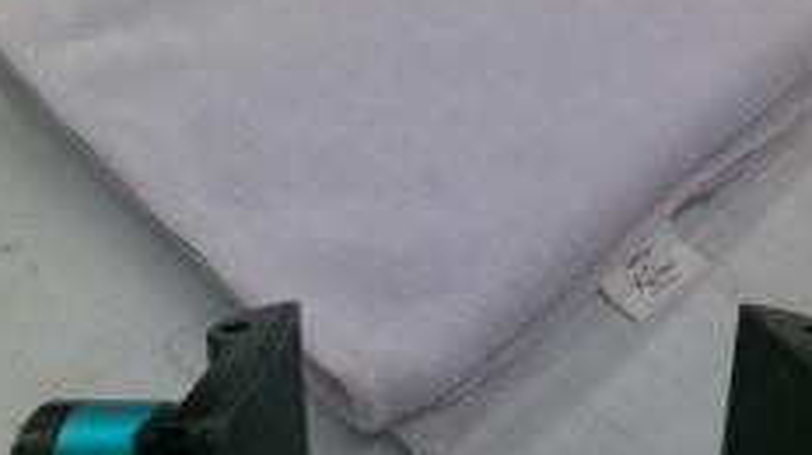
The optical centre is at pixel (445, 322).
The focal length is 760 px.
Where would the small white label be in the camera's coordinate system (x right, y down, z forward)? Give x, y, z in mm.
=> (59, -15, 199)
